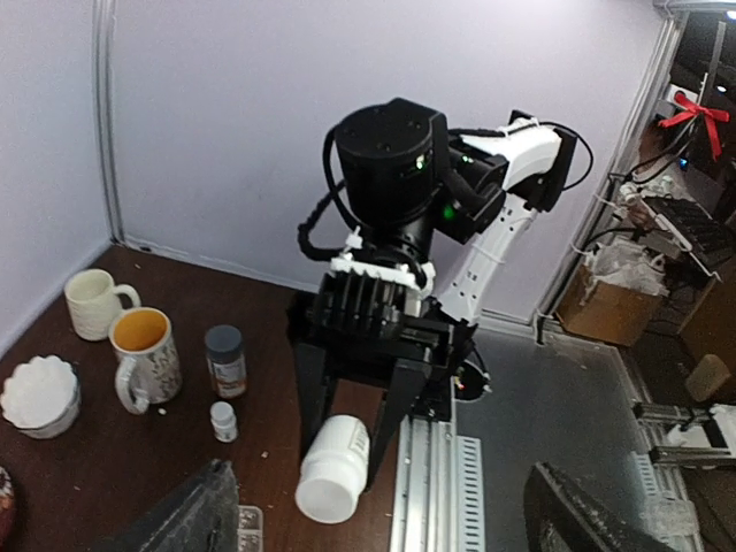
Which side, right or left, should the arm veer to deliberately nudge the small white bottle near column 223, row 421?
Left
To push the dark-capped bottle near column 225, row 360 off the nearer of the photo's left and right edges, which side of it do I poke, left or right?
Right
